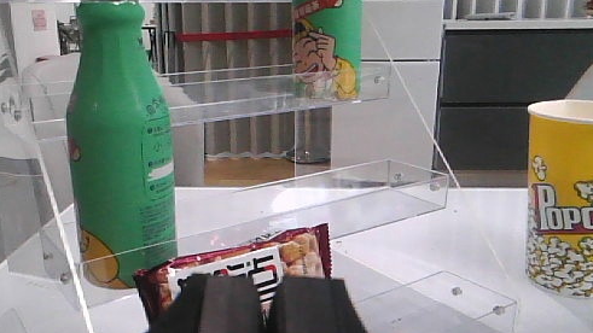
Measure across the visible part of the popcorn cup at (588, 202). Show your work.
Real span ~ 19.6 cm
Edge pixels: (587, 296), (590, 101)
Apparent span = sqrt((590 - 587)**2 + (296 - 101)**2) = 195 px
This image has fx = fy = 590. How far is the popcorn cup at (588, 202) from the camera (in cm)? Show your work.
Depth = focal length * real span / apparent span = 590 * 19.6 / 195 = 59.3 cm
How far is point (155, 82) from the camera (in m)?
0.38
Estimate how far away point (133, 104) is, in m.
0.36
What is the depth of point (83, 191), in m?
0.38
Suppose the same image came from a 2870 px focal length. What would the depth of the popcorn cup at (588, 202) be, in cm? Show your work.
Depth = focal length * real span / apparent span = 2870 * 19.6 / 195 = 288.5 cm
